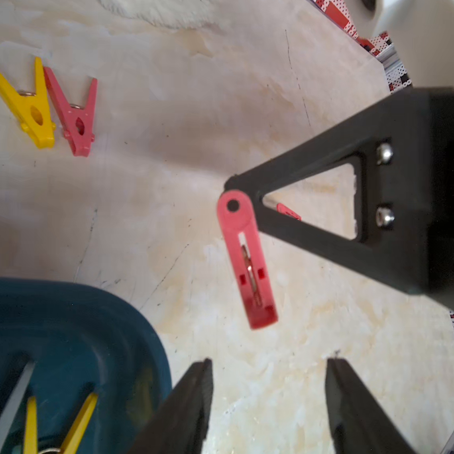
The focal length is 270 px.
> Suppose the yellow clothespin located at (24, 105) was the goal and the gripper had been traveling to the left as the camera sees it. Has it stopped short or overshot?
Stopped short
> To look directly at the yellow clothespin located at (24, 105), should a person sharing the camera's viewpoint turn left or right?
Left
